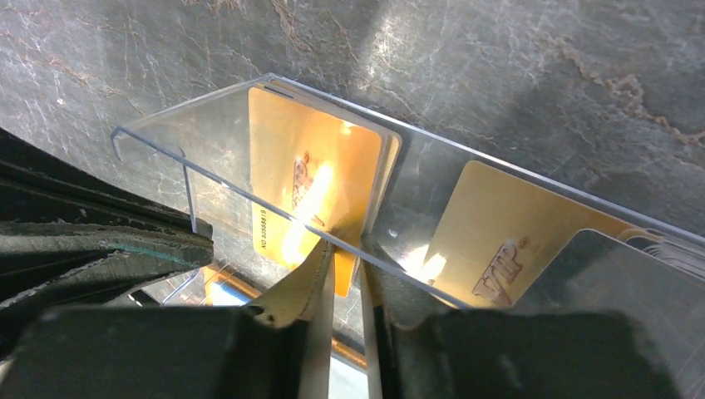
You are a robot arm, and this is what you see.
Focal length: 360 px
To line up with the gripper, the gold card at (507, 226) should be shifted sideways, as seen in the image, to the left.
As the camera sees it, getting the gold card at (507, 226) to the black card at (600, 276) takes a move of 3 centimetres right, 2 centimetres down and 1 centimetre back.
